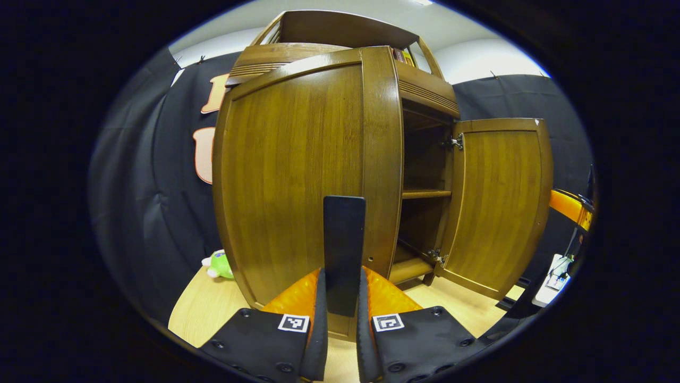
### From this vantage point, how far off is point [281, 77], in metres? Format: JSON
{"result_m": 0.162}

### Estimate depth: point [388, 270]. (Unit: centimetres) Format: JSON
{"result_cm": 15.0}

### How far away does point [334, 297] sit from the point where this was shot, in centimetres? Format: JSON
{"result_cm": 12.3}

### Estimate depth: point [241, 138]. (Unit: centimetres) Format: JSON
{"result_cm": 20.5}

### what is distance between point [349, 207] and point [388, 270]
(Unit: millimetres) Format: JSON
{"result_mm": 95}

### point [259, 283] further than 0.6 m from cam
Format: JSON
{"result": false}

